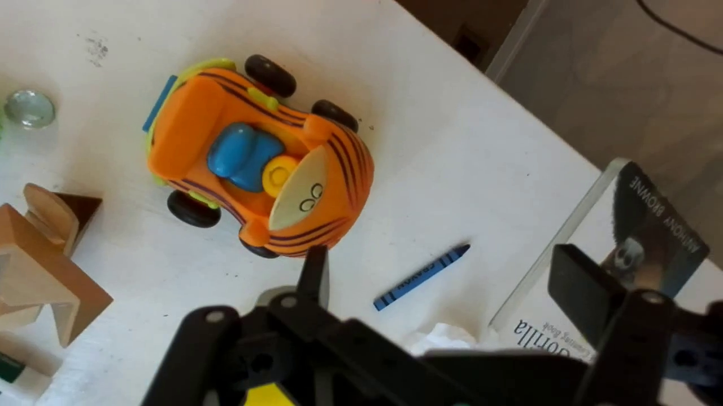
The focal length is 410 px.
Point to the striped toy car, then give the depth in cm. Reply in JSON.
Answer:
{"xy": [257, 158], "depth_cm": 20.1}

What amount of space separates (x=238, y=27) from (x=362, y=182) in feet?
0.354

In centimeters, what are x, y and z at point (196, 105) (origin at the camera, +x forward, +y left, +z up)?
(17.6, 7.1, 4.3)

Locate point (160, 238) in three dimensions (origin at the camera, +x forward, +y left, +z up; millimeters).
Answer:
(244, 121, -19)

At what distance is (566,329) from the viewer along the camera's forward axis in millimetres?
372

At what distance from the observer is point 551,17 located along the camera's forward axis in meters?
1.283

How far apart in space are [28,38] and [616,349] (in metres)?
0.266

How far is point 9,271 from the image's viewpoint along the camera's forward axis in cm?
17.0

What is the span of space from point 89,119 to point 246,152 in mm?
93

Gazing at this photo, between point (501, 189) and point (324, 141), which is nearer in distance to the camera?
point (324, 141)

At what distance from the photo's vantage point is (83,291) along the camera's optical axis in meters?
0.186

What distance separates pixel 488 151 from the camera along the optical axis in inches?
11.62

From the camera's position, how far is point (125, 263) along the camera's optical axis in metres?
0.243

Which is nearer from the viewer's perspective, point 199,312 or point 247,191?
point 199,312

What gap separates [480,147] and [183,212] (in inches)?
7.75

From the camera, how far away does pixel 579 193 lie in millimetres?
331

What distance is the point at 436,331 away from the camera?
0.314 m
